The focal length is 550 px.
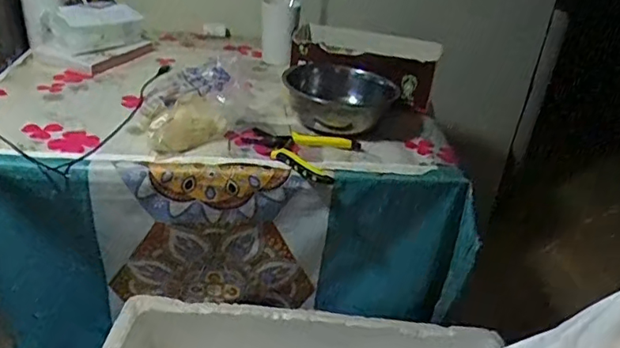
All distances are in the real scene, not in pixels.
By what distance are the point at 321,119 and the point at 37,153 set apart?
388mm

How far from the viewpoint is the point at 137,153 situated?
744 mm

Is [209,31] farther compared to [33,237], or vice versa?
[209,31]

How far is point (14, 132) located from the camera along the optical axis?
2.474 feet

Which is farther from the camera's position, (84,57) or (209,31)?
(209,31)

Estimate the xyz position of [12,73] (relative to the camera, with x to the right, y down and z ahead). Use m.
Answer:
(-0.488, -0.165, 0.904)

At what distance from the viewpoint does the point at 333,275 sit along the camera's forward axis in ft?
2.871

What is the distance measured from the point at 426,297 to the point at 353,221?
0.700 feet

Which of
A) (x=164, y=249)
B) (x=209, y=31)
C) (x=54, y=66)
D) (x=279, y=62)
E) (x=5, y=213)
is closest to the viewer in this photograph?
(x=5, y=213)

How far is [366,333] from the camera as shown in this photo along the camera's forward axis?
2.780ft

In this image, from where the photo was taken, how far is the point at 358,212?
800mm

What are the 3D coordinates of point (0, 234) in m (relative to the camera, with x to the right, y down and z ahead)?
(-0.416, 0.081, 0.741)

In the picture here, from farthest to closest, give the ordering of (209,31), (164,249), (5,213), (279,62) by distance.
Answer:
(209,31) > (279,62) > (164,249) > (5,213)

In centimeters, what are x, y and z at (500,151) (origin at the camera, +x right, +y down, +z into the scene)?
(39.1, -4.6, 112.8)

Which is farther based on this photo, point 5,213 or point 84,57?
point 84,57

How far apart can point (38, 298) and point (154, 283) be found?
0.163m

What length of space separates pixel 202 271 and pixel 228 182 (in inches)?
6.98

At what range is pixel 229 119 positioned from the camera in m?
0.787

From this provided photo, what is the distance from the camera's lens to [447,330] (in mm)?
846

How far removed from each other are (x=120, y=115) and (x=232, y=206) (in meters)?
0.252

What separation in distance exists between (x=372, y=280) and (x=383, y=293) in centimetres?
3.6

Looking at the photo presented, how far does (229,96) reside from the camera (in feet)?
2.554

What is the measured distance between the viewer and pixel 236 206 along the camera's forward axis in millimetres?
758
